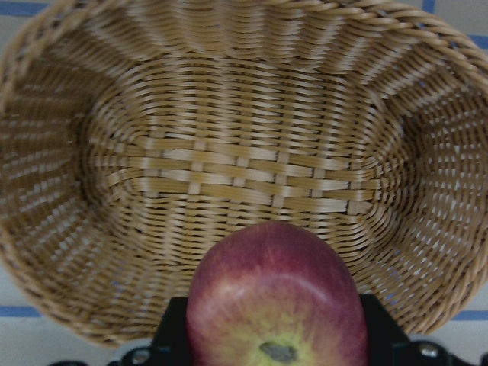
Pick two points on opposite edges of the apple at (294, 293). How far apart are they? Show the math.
True span ≈ 6.2 cm
Edge pixels: (189, 293), (357, 293)
Span in pixels = 357 - 189 = 168 px
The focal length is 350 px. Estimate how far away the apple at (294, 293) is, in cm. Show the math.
Distance = focal length · true span / span in pixels = 350 · 6.2 / 168 = 12.9 cm
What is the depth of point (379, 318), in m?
0.128
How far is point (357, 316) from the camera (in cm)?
12.4
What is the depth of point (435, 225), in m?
0.280
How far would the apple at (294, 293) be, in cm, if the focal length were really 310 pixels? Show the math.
Distance = focal length · true span / span in pixels = 310 · 6.2 / 168 = 11.4 cm
